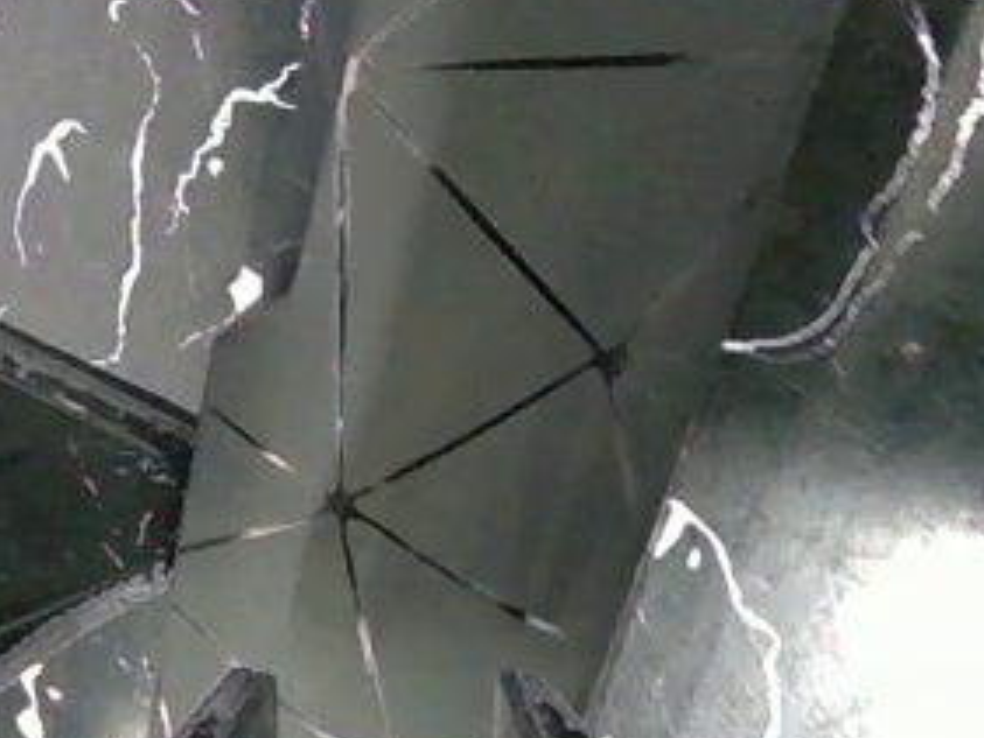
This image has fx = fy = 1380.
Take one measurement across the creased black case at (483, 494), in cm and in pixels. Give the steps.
Physical size ≈ 5.5 cm
Opposite edges: (201, 421), (645, 536)
Size in the image = √((645 − 201)² + (536 − 421)²) = 459 px
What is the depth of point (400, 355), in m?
0.15
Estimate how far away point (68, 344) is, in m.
0.23
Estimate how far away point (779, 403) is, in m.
0.18
